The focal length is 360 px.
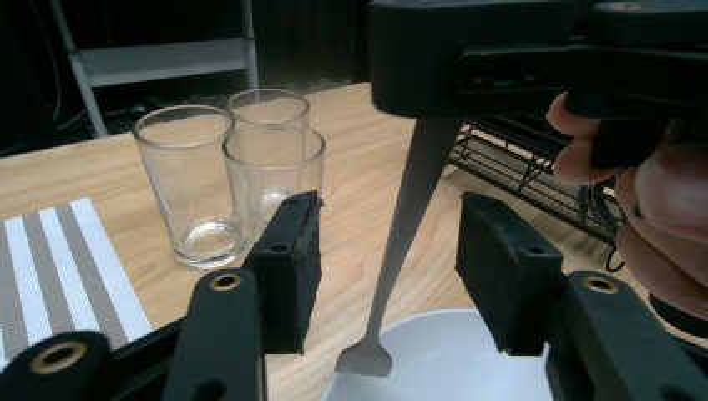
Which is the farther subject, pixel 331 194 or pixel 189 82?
pixel 189 82

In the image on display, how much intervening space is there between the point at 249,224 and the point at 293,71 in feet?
7.299

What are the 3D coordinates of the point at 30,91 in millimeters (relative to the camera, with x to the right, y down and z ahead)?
(-1094, -373, 1218)

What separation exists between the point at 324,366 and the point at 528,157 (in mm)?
379

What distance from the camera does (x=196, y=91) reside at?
2056 millimetres

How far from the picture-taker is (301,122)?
267 mm

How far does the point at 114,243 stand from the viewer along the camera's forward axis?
0.293 metres

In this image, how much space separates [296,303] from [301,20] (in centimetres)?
232.8

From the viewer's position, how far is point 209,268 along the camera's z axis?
0.919 ft

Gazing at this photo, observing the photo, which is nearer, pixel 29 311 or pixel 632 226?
pixel 632 226

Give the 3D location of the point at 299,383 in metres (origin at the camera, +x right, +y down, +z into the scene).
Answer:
(-0.032, 0.110, 0.216)

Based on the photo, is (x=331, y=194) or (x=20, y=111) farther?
(x=20, y=111)

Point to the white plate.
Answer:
[434,355]

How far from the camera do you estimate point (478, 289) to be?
10.7 centimetres

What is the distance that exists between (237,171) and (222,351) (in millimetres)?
156

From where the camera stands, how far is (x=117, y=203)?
0.333 meters

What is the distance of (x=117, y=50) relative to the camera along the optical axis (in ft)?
4.926

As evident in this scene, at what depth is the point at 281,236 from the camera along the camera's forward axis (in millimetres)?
97
